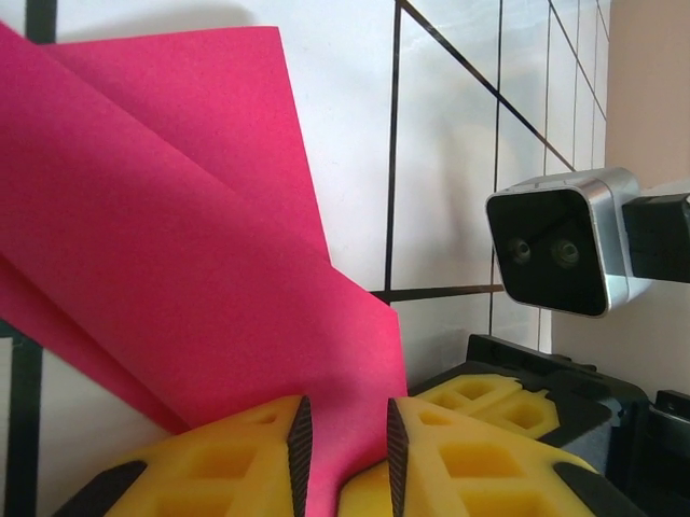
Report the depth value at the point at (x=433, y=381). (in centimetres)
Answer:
14 cm.
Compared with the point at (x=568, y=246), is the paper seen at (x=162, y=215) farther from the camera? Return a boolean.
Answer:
False
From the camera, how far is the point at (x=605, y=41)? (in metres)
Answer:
0.51 m.
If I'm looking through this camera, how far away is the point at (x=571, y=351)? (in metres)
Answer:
0.16 m.
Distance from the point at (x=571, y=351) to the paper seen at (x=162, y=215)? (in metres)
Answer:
0.15 m.
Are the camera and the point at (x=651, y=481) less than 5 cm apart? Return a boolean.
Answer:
False
